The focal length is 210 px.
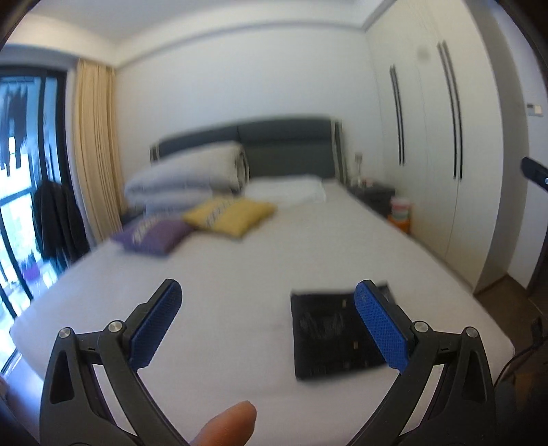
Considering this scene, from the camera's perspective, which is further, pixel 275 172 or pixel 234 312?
pixel 275 172

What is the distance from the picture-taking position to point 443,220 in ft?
4.02

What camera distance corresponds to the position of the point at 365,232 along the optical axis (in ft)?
3.06

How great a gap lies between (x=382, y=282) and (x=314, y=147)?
64.97 inches

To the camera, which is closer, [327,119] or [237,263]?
[237,263]

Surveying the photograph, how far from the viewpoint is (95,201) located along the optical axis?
164.7 centimetres

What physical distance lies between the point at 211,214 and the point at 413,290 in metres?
0.98

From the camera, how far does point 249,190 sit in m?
1.72

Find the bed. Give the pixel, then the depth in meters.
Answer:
[240, 274], 0.724 meters

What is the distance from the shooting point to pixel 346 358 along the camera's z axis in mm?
326

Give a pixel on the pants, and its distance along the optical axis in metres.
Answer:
(337, 335), 0.392 metres

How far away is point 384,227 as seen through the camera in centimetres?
94.9

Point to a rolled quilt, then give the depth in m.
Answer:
[187,175], 1.461 m

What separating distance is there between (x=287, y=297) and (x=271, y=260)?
9.00 inches

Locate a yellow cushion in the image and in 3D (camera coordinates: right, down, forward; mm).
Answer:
(229,216), at (-201, -26, 1078)

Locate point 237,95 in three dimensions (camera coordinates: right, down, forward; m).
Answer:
(-0.324, -1.302, 1.889)

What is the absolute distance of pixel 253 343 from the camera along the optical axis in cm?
43.2

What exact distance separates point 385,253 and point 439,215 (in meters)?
1.05

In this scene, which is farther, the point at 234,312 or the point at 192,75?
the point at 192,75

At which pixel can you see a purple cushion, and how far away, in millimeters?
[152,237], 918 millimeters

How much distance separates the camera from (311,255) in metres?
0.80

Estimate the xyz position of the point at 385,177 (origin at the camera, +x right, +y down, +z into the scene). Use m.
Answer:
(1.294, -0.492, 2.054)

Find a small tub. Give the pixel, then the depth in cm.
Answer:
(401, 209), 165.1 cm
